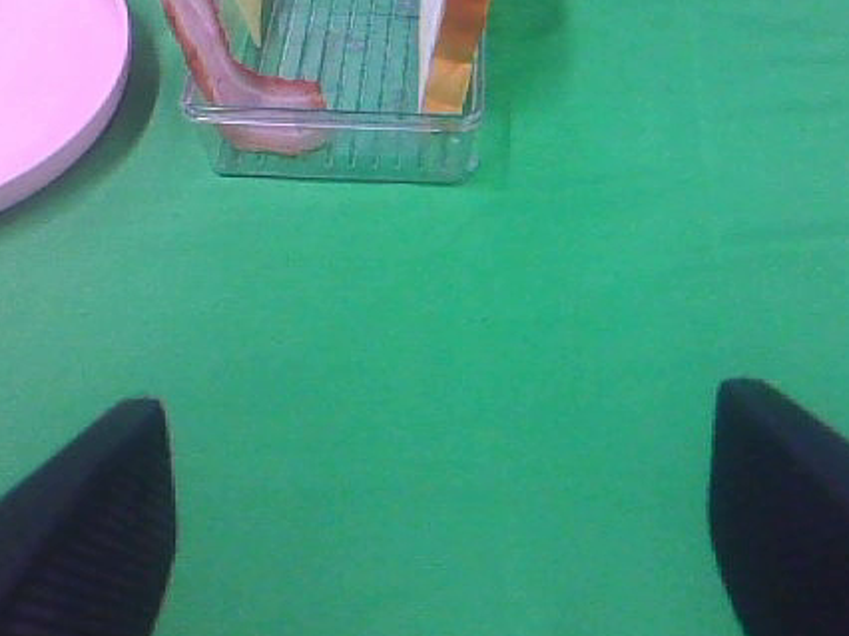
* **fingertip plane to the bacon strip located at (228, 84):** 0.34 m
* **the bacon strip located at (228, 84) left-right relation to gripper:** Left
